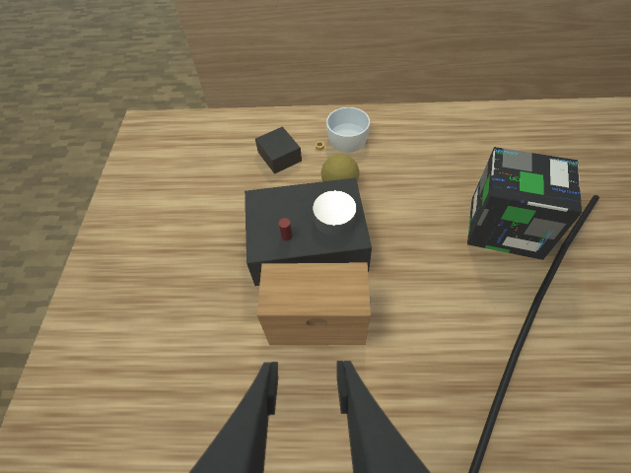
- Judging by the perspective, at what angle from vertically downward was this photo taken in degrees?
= 34
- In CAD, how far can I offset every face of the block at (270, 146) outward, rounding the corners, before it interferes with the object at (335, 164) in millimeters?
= 37
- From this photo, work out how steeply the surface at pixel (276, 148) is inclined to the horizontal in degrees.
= 0
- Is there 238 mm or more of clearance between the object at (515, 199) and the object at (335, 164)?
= no
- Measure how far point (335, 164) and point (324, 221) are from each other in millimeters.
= 88
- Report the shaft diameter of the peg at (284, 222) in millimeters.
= 10
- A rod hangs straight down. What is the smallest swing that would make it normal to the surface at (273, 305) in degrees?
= 0
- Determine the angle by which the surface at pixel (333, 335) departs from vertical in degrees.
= 0
